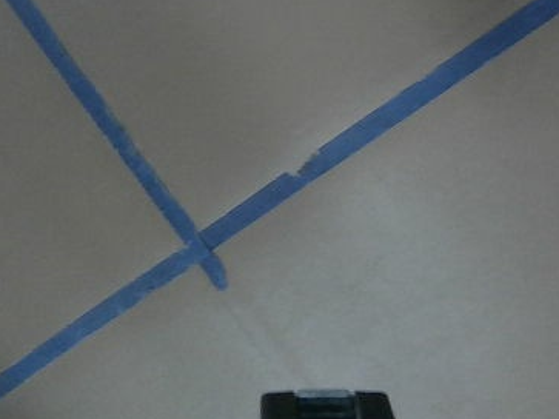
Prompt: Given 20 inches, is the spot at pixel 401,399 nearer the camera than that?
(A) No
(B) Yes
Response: (B)

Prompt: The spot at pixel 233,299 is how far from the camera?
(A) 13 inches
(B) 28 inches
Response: (A)

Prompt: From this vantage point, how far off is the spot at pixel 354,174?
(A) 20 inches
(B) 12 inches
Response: (B)

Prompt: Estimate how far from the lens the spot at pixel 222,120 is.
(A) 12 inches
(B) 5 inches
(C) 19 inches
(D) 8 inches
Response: (A)

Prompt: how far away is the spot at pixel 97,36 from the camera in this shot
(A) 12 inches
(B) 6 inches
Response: (A)

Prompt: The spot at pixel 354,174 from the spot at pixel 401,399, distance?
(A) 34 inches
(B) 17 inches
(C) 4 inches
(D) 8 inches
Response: (C)

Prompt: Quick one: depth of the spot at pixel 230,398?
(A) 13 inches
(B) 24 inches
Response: (A)

